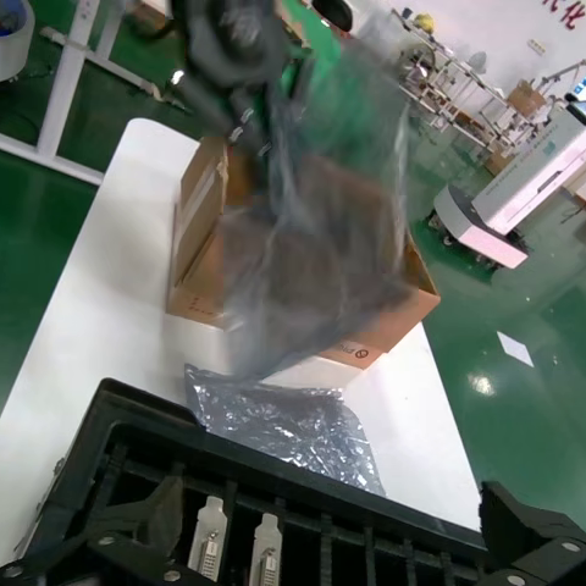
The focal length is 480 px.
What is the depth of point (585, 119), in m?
2.800
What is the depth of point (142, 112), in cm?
226.6
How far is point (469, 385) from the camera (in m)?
2.323
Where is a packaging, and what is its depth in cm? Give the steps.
Pixel: (528, 100)
Endpoints: (514, 89), (538, 110)
Size in the image = √((538 - 514)² + (110 - 89)²) = 32 px
Real size ≈ 37.8 cm
Depth = focal length × real size / size in the image = 480 × 37.8 / 32 = 567.0 cm
